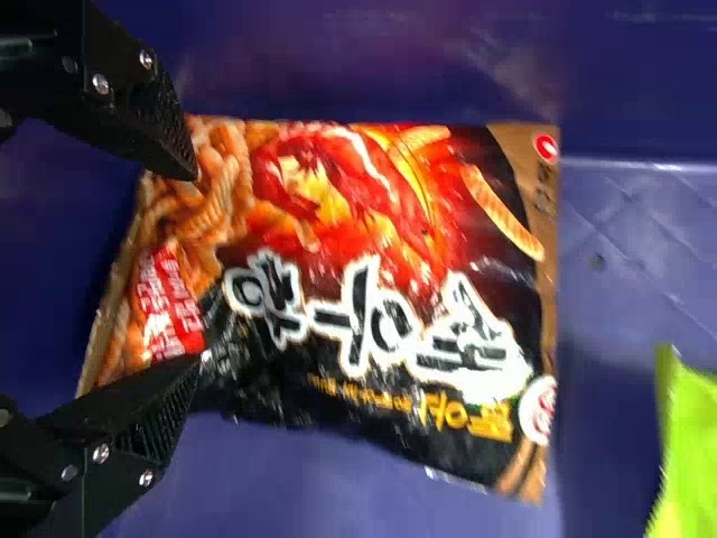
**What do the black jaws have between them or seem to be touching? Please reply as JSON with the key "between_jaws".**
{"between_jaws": "the left end of a snack packet with Korean writing"}

**Work out how far point 331,489 is from the camera's viewpoint. No need to be exact. Don't use digits.**
Two hundred three millimetres.

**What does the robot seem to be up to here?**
Picking up a packaged item

**How far away does the snack bag @ 371,290 sit from the point where this was shot? No need to be exact. Don't use digits.**
One hundred eighty-one millimetres.

**Please compute the straight-line distance between the snack bag @ 371,290 and point 631,112. No need to be exact. Don't use digits.**
One hundred forty millimetres.

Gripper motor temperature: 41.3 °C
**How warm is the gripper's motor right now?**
41.3 °C

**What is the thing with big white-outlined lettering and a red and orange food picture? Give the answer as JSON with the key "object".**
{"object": "a packaged food packet"}

